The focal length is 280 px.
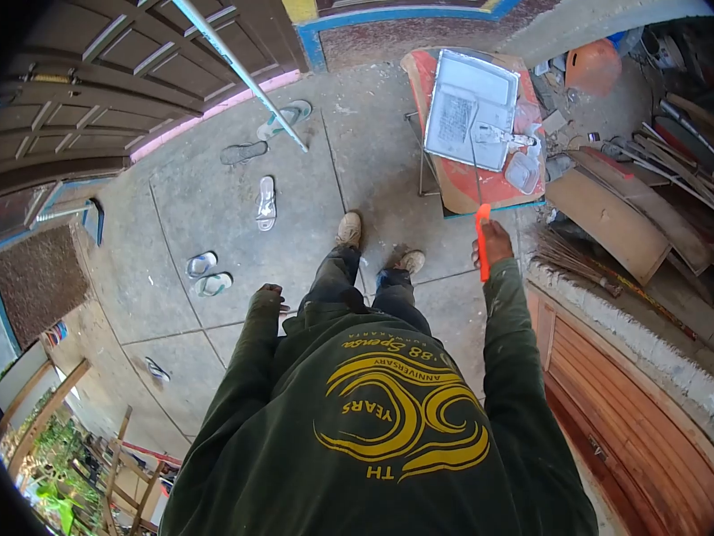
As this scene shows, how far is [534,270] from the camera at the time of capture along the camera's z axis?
1.188 meters

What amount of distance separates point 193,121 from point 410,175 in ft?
3.707

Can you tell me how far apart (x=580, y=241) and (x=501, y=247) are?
1059 millimetres

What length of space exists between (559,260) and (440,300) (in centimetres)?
64.3

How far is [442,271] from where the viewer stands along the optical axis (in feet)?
4.280

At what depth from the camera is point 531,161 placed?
727 millimetres

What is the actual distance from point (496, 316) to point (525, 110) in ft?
2.273

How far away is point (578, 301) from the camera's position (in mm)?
858

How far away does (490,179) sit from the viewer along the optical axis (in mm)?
762

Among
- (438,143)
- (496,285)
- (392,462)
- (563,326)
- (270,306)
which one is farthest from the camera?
(563,326)

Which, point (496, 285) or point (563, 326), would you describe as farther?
point (563, 326)

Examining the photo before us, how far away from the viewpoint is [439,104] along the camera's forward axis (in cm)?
69.3

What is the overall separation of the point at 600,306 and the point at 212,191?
5.763 feet

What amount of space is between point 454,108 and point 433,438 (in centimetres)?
83.4

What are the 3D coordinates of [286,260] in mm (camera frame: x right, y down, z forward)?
(-335, -35, 1284)

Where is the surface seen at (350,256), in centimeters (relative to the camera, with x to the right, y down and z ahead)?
(-2.8, -4.8, 111.0)

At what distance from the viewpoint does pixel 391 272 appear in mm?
1186

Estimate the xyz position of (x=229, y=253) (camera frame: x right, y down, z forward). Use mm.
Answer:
(-635, -72, 1261)

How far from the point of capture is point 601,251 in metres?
0.919

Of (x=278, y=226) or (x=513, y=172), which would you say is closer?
(x=513, y=172)

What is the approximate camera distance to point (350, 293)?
1.778 feet

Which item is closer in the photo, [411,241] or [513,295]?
[513,295]

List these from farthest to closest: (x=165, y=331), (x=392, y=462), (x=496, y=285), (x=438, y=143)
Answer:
(x=165, y=331), (x=438, y=143), (x=496, y=285), (x=392, y=462)
